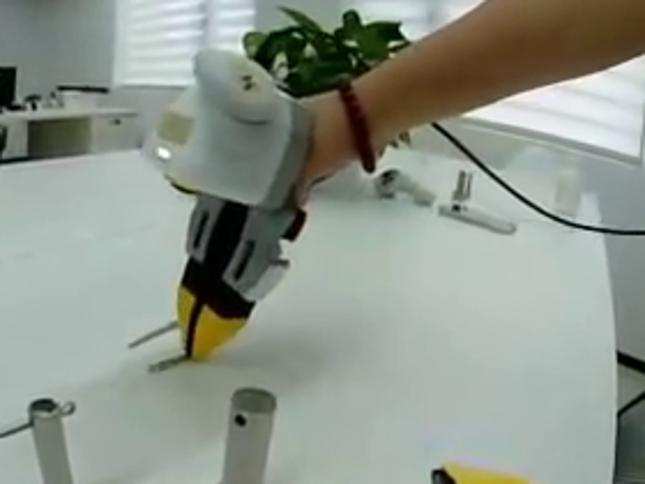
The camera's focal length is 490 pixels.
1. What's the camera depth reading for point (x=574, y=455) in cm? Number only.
27.9
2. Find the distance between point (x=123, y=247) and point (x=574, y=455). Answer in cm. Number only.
50.1
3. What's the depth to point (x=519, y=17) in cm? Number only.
23.0
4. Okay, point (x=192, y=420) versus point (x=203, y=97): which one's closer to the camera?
point (x=203, y=97)
